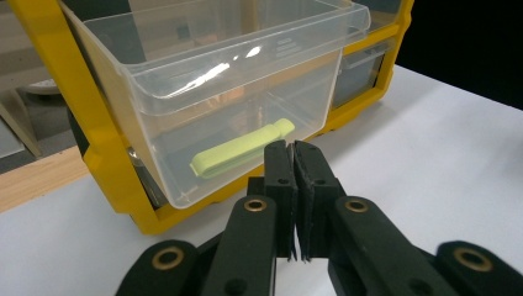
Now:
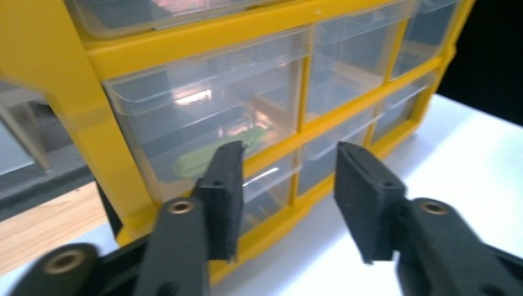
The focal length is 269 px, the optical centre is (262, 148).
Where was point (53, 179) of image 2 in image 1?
hidden
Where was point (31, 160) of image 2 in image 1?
[22, 147]
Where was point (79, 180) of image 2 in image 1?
hidden
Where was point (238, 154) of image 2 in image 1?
on the gripper
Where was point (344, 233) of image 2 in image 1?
hidden
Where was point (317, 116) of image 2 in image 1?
hidden
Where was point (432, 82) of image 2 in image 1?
[391, 48]
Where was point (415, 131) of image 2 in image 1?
[380, 98]
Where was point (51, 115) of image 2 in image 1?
[41, 104]
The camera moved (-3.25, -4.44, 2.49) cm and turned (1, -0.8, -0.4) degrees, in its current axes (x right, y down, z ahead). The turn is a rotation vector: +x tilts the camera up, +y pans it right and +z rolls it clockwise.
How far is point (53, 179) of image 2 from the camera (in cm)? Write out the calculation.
In image 1: hidden, so can't triangulate
Depth ≈ 118.0 cm
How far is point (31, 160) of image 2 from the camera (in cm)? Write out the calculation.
In image 1: (22, 147)
Lens distortion: small
Without the rotation = (22, 147) rotated by (-1, 0.8, 0.4) degrees = (29, 150)
Disparity in y = 150 - 160 = -10 px
Pixels from centre = 150 - 148 = 2 px
Depth = (focal length · move down - pixels from centre · move ahead) / disparity = (269 · (-4.44) - 2 · 2.49) / (-10) = (-1194.36 - 4.98) / (-10) = -1199.34 / (-10) = 119.9 cm
